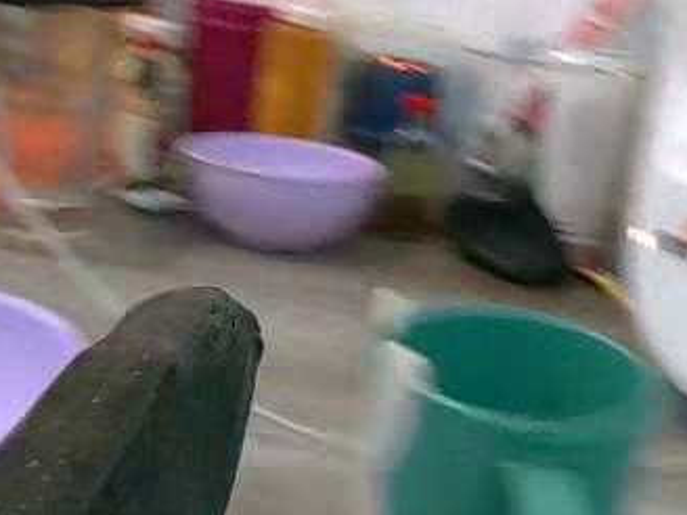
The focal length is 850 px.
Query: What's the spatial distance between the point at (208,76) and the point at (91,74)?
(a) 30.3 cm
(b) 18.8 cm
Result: (b)
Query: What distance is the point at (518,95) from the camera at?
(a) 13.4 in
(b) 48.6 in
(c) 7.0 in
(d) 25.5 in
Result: (d)
